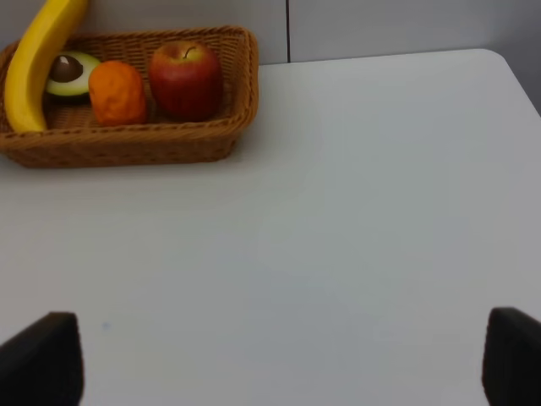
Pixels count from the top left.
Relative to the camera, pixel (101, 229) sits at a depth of 49 centimetres.
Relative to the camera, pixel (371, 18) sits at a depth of 63 centimetres.
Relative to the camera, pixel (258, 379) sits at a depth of 38 centimetres.
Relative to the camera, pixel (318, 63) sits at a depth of 68 centimetres.
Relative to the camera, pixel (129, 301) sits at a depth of 44 centimetres.
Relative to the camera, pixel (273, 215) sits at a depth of 50 centimetres.
